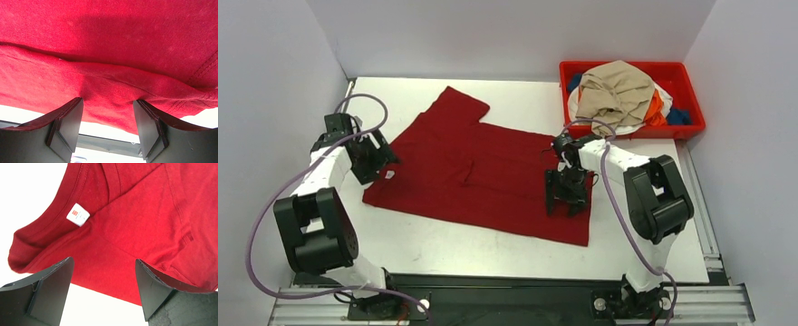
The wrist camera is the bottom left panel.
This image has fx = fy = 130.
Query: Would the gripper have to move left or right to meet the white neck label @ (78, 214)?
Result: Left.
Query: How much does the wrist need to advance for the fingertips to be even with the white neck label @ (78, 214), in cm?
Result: The white neck label @ (78, 214): 7.2 cm.
